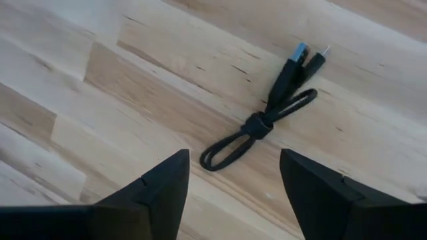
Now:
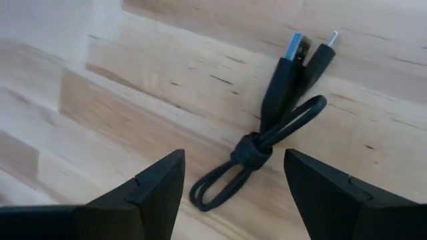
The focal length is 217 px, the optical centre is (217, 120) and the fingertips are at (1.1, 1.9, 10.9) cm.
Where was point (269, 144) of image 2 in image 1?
[271, 121]
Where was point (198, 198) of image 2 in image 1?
[207, 162]
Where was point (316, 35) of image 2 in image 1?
[313, 45]
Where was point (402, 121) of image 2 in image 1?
[362, 113]
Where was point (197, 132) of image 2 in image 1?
[213, 108]
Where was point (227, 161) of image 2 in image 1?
[235, 132]
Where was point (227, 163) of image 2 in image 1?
[234, 135]
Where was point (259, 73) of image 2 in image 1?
[269, 68]
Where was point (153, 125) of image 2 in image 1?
[175, 100]
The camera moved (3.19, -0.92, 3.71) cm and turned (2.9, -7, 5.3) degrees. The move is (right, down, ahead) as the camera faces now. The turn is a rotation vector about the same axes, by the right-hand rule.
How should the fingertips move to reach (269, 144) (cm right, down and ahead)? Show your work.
Match in image 1: (271, 121)
Lens distortion: small
Corrected for the turn = (271, 121) rotated by (-2.9, 7, -5.3) degrees = (301, 126)
Parallax in x = 301 − 269 = 32 px
Pixels from centre = 301 − 217 = 84 px
Depth = (focal length × move right − pixels from centre × move ahead) / parallax = (217 × 3.19 − 84 × 3.71) / 32 = (692.23 − 311.64) / 32 = 380.59 / 32 = 11.9 cm
Right of the camera = (x − centre x) × depth / focal length = (269 − 217) × 11.9 / 217 = 2.9 cm
Down from the camera = (y − centre y) × depth / focal length = (144 − 120) × 11.9 / 217 = 1.3 cm
Offset = (right, down, depth) − fingertips = (2.9, 1.3, 11.9) − (1.1, 1.9, 10.9) = (1.8, -0.6, 1.0) cm
If I closed now, would that point be between the fingertips? maybe
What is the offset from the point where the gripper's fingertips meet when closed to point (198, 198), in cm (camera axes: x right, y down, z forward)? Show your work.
Match in image 1: (207, 162)
Lens distortion: small
Corrected for the turn = (207, 162) rotated by (-2.9, 7, -5.3) degrees = (238, 173)
Parallax in x = 238 − 198 = 40 px
Pixels from centre = 238 − 217 = 21 px
Depth = (focal length × move right − pixels from centre × move ahead) / parallax = (217 × 3.19 − 21 × 3.71) / 40 = (692.23 − 77.91) / 40 = 614.32 / 40 = 15.4 cm
Right of the camera = (x − centre x) × depth / focal length = (198 − 217) × 15.4 / 217 = -1.3 cm
Down from the camera = (y − centre y) × depth / focal length = (198 − 120) × 15.4 / 217 = 5.5 cm
Offset = (right, down, depth) − fingertips = (-1.3, 5.5, 15.4) − (1.1, 1.9, 10.9) = (-2.4, 3.6, 4.5) cm
If I closed now, would that point be between the fingertips? no
